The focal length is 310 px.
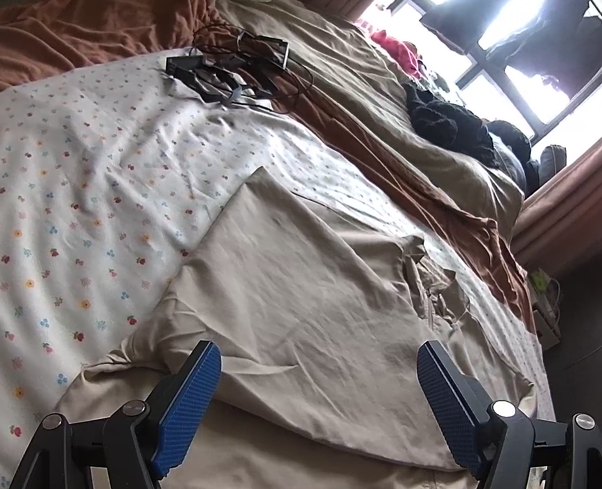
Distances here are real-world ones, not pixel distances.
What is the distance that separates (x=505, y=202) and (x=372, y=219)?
82.0cm

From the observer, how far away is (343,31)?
101.6 cm

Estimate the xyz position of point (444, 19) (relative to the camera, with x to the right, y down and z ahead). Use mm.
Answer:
(753, -1238, 1223)

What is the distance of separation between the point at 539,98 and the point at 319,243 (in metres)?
2.58

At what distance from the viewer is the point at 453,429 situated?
0.238 feet

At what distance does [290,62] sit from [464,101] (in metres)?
1.62

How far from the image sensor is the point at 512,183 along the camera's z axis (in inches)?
41.58

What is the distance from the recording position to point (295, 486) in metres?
0.18

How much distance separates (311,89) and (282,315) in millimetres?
573

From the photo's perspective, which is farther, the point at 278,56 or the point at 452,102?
the point at 452,102

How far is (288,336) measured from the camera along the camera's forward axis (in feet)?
0.87

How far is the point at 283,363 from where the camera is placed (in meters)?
0.25

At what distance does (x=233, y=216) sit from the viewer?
1.029 ft

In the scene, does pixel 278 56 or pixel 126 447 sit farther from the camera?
pixel 278 56

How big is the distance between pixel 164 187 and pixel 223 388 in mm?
213

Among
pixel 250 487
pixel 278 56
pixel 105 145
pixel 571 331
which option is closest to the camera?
pixel 250 487

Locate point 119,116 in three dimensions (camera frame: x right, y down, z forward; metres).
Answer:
(-0.227, -0.161, 0.317)

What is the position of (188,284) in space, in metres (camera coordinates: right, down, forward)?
(-0.089, 0.030, 0.233)

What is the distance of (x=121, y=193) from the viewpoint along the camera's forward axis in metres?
0.26

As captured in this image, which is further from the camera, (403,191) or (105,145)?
(403,191)

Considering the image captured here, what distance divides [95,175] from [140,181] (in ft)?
0.17

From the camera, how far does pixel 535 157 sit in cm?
148.1

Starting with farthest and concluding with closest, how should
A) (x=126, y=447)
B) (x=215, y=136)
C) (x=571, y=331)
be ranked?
(x=571, y=331) > (x=215, y=136) > (x=126, y=447)
